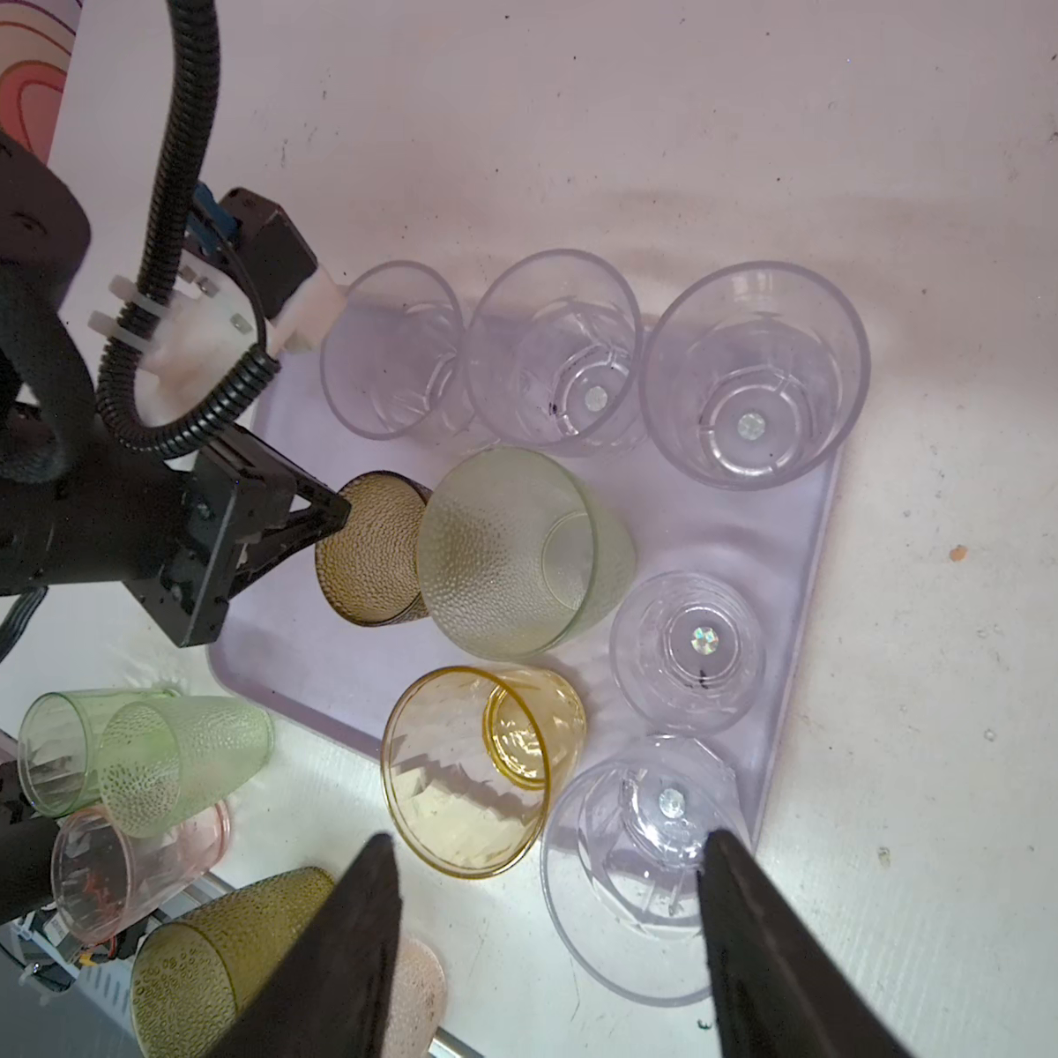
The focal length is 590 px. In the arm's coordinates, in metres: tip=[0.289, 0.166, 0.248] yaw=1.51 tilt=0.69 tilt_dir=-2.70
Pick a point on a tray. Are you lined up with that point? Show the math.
Tray: pixel (324, 670)
Where the gripper would land, going straight down: (698, 685)
Gap right in the picture ≈ -0.244 m
Gap up in the picture ≈ -0.001 m
Picture right, in the arm's axes = (cos(yaw), sin(yaw)) = (cos(1.51), sin(1.51)) = (0.061, 0.998)
Picture up, in the arm's axes = (-sin(yaw), cos(yaw)) = (-0.998, 0.061)
Move = gap right × picture right + gap up × picture up = -0.244 × (0.061, 0.998) + (-0.001) × (-0.998, 0.061) = (-0.014, -0.244) m
Target = tip + move = (0.289, 0.166) + (-0.014, -0.244) = (0.275, -0.078) m
Length of the move = √((-0.014)² + (-0.244)²) = 0.244 m
Lined up (within 0.02 m)? 0.244 ≥ 0.02, so no
